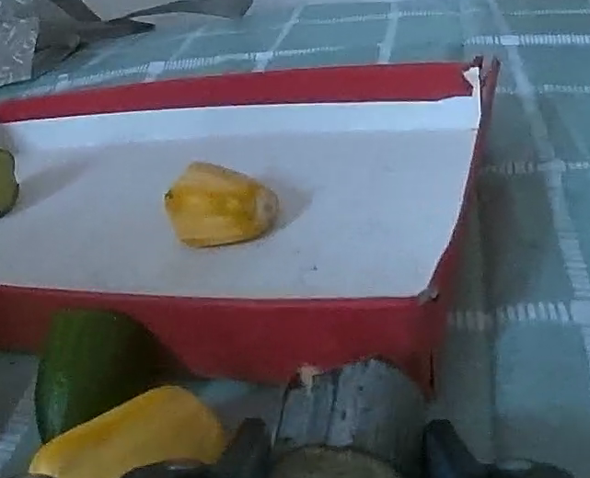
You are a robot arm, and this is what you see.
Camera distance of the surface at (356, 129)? From where the picture was taken, the surface at (356, 129) is about 341 millimetres away.
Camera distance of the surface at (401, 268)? From where the picture was taken, the surface at (401, 268) is about 237 millimetres away.
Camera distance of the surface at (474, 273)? From where the picture was taken, the surface at (474, 273) is about 230 millimetres away.
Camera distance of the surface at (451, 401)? From where the picture was taken, the surface at (451, 401) is about 182 millimetres away.
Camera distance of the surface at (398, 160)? From where the picture was taken, the surface at (398, 160) is about 305 millimetres away.
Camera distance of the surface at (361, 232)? From where the picture was taken, the surface at (361, 232) is about 263 millimetres away.
